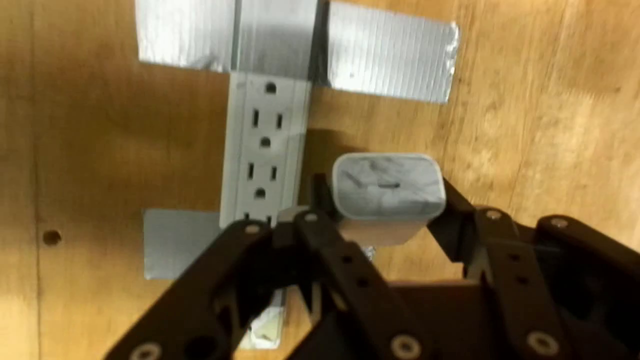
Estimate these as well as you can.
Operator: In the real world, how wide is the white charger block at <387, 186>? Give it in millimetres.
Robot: Probably around 43 millimetres.
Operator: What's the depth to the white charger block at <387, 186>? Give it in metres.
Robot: Estimated at 0.144 metres.
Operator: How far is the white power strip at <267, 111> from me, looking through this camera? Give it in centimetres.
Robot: About 19.8 centimetres from the camera.
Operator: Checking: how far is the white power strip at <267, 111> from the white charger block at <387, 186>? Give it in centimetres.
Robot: That's roughly 8.7 centimetres.
